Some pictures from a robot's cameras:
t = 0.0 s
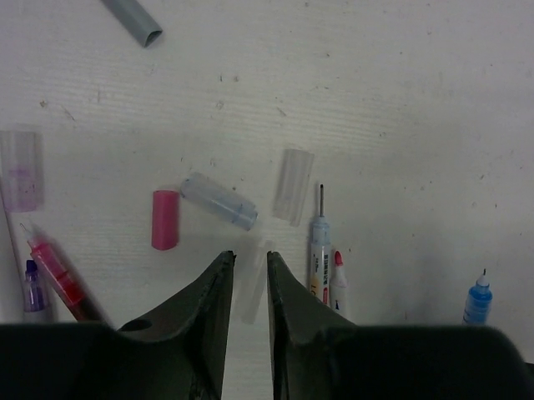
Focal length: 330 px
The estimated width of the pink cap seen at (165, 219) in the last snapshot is 1.4 cm.
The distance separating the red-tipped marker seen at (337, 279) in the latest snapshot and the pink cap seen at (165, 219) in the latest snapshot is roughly 10.7 cm.
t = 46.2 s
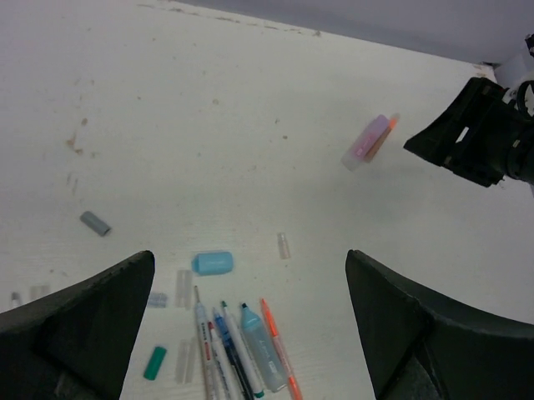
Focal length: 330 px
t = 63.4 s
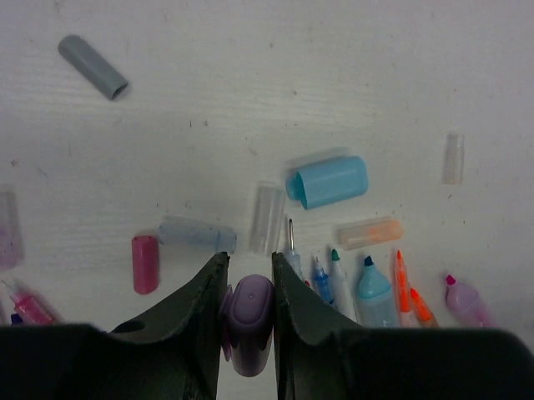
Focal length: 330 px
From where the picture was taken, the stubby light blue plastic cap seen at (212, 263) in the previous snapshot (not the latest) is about 36.7 cm away.
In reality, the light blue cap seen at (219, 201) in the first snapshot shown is 1.6 cm wide.
